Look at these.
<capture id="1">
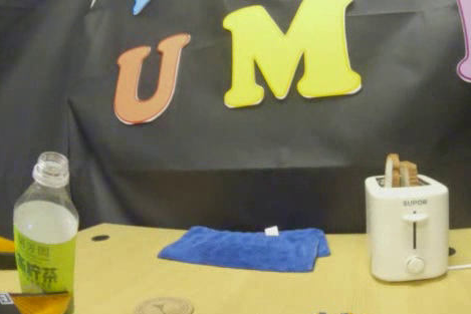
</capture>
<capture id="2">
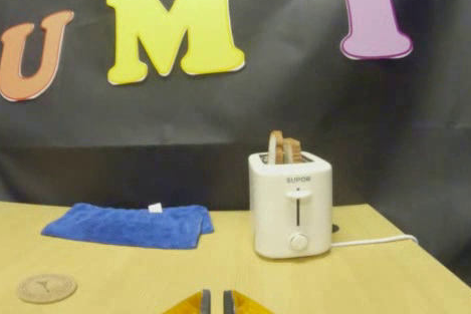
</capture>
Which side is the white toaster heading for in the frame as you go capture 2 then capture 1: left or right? Right
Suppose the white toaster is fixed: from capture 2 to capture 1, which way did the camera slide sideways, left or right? Left
